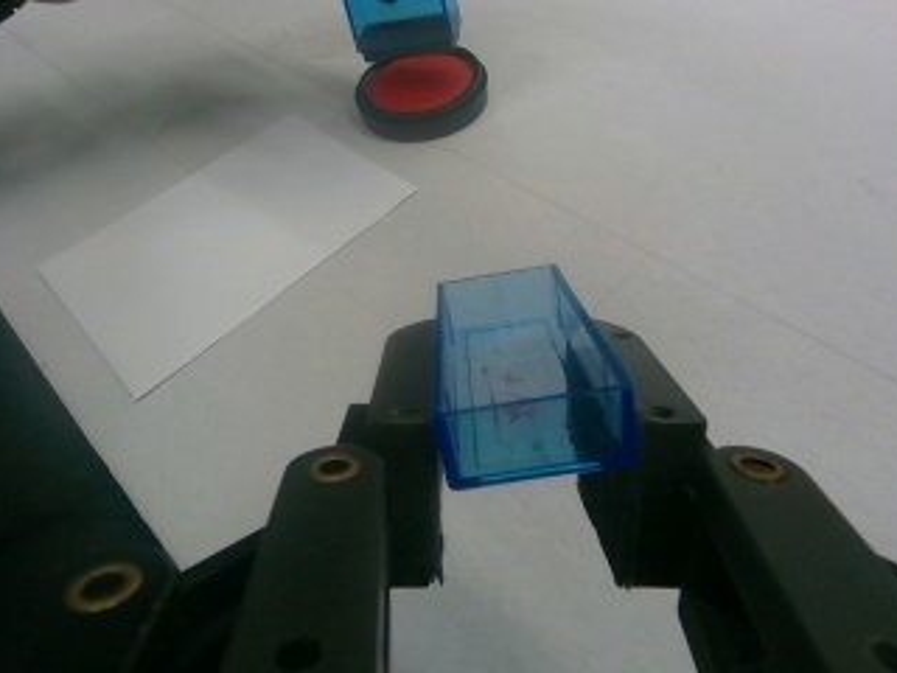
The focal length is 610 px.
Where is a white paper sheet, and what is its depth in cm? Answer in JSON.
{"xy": [166, 279], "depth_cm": 26.8}
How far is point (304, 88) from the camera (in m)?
0.348
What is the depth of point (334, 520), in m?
0.063
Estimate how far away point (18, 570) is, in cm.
19.8
